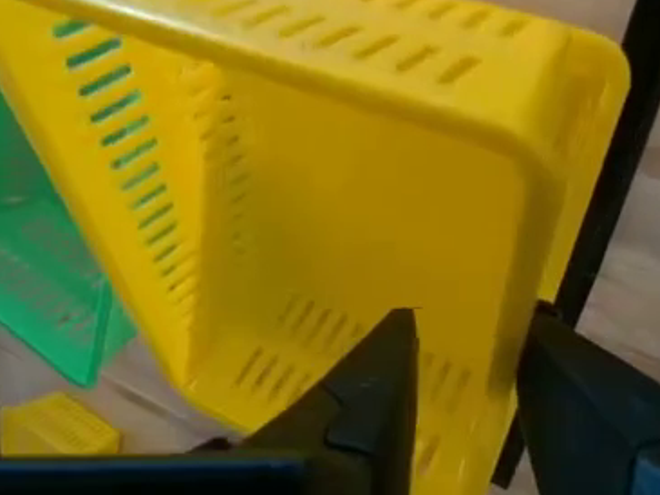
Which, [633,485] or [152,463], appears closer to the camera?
[152,463]

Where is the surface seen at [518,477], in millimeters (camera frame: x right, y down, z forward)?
(135, 165, 409)

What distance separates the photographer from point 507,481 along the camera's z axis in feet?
1.35

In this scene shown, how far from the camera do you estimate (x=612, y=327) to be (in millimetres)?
336

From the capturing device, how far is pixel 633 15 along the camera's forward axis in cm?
27.1

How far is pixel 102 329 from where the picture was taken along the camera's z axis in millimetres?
245

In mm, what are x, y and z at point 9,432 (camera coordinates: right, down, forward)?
(-321, 188, 648)

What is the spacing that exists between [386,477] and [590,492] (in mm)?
27

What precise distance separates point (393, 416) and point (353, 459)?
13 millimetres

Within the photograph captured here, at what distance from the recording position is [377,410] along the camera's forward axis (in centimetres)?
6.7

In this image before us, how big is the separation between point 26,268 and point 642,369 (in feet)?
1.09

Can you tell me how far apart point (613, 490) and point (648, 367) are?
12.55 inches

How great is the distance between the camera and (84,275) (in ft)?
0.90

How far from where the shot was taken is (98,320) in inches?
9.69

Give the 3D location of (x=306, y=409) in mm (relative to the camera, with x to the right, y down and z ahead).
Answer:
(-2, 19, 69)

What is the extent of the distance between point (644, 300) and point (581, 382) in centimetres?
29.2

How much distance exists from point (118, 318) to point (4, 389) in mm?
596

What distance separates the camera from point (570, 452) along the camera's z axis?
2.92 inches

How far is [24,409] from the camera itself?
64.5 cm

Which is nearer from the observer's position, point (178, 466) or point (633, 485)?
point (178, 466)
